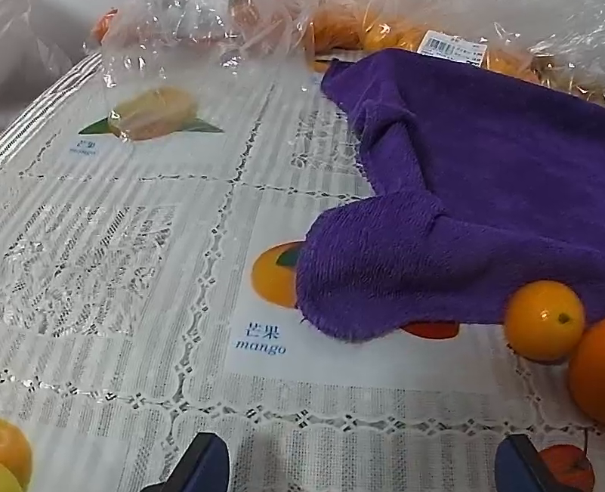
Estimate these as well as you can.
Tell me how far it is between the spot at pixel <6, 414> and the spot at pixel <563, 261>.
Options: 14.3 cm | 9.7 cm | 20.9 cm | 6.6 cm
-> 20.9 cm
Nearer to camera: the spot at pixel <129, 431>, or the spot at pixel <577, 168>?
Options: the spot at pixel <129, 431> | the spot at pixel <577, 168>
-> the spot at pixel <129, 431>
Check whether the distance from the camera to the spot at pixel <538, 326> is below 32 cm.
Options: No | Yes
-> Yes
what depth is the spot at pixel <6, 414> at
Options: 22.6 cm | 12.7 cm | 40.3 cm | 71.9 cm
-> 12.7 cm
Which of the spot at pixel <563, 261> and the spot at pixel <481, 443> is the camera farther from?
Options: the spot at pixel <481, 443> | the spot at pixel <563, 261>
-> the spot at pixel <563, 261>
